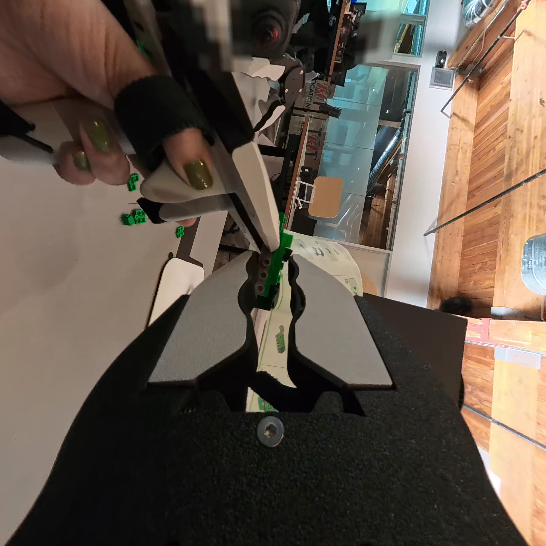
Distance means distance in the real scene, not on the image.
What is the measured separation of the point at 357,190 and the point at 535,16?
2777 millimetres

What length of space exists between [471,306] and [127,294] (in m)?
4.231

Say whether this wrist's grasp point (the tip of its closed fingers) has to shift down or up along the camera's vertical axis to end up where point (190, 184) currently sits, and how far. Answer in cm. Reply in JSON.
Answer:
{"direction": "up", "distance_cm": 3.4}

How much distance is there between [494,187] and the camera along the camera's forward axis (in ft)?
10.784

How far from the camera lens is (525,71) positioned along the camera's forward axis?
9.145 feet

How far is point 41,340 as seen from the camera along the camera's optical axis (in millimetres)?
199

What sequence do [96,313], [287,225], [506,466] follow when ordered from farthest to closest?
1. [506,466]
2. [287,225]
3. [96,313]

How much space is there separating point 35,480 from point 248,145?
1.166ft

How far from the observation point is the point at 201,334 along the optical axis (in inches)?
3.01

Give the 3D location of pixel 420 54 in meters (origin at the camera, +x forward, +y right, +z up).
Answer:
(4.365, 2.810, 4.159)

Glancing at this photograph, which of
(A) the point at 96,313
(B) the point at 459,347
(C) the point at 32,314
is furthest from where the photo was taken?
(B) the point at 459,347

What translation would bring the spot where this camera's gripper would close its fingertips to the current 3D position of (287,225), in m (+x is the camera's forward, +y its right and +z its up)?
(1.740, 0.123, 0.377)

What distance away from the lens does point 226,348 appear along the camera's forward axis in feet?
0.235

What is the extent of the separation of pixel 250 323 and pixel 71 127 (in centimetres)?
13.0

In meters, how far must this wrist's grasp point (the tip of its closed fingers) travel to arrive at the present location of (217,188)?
0.051

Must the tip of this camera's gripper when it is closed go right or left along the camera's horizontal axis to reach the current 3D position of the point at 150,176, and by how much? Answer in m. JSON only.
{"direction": "left", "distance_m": 0.059}

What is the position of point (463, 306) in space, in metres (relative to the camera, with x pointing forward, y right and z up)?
(3.173, 2.641, -0.467)

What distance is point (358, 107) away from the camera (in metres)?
4.399

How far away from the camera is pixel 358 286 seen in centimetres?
43.1

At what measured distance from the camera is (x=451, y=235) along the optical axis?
3744 mm

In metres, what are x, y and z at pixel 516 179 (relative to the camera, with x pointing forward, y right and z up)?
(2.580, 2.743, 1.049)

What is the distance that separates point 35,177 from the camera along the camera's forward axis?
0.169 m

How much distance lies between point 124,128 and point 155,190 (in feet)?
0.086

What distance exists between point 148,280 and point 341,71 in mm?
3578

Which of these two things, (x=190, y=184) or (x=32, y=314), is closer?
(x=190, y=184)

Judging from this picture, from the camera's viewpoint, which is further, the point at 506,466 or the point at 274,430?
the point at 506,466
